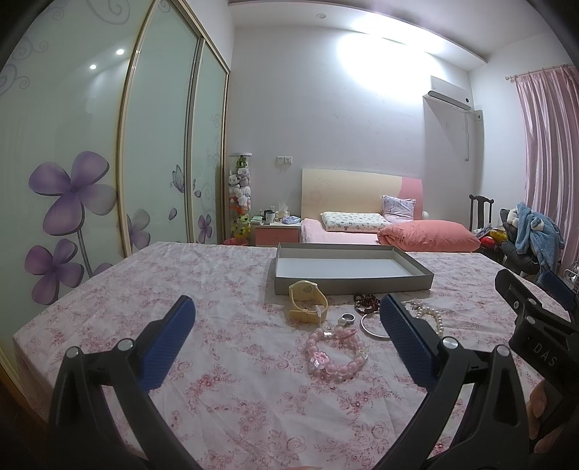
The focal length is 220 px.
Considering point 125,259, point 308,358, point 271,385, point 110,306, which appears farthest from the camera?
point 125,259

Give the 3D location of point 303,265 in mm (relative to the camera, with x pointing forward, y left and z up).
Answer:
(523, -34, -69)

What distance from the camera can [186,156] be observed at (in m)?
1.505

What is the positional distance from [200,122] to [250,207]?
1.053 meters

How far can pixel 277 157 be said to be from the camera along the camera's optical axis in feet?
7.739

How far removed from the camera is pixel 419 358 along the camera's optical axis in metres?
0.066

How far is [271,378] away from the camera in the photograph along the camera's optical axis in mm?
206

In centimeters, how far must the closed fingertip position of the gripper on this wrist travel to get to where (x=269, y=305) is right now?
24.0

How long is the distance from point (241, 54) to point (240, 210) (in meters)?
2.017

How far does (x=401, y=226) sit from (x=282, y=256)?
1.180 metres

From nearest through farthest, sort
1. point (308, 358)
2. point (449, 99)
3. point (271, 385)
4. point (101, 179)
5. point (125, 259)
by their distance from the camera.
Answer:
point (271, 385) → point (308, 358) → point (125, 259) → point (101, 179) → point (449, 99)

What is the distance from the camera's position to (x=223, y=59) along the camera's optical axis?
179.2cm

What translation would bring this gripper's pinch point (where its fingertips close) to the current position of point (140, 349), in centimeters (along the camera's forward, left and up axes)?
(-7.0, 5.5, -0.7)

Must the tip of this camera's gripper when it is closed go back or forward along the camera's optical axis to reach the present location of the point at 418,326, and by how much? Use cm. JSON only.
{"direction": "back", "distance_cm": 5.5}

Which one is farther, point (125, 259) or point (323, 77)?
point (323, 77)

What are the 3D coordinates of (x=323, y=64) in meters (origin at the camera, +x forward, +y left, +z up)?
(2.061, -0.412, 2.062)

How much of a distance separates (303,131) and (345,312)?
233.3cm

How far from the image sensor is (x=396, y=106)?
215.6cm

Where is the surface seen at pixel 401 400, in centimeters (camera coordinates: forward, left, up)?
(16.2, -11.7, -17.1)

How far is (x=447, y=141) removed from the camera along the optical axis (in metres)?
2.221

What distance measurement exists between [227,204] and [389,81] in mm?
2522

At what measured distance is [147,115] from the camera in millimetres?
931

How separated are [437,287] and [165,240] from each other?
57.93 inches

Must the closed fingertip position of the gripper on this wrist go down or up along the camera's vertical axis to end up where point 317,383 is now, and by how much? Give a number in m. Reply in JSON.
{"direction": "down", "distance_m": 0.124}

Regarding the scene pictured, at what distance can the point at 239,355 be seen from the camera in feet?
0.778

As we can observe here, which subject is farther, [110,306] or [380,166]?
[380,166]

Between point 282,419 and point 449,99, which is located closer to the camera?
point 282,419
